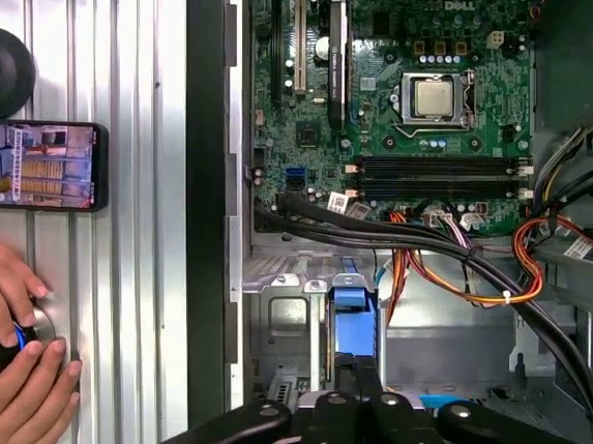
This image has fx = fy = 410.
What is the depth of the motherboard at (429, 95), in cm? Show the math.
True span ≈ 24.6 cm
Edge pixels: (253, 95), (531, 95)
Span in the image = 531 - 253 = 278 px
Depth = focal length × true span / span in the image = 410 × 24.6 / 278 = 36.3 cm
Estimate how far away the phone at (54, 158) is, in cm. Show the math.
True span ≈ 7.9 cm
Edge pixels: (54, 122), (54, 210)
Span in the image = 210 - 122 = 88 px
Depth = focal length × true span / span in the image = 410 × 7.9 / 88 = 36.8 cm
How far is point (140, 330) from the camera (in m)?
0.381
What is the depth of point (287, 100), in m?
0.357
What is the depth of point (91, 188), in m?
0.362
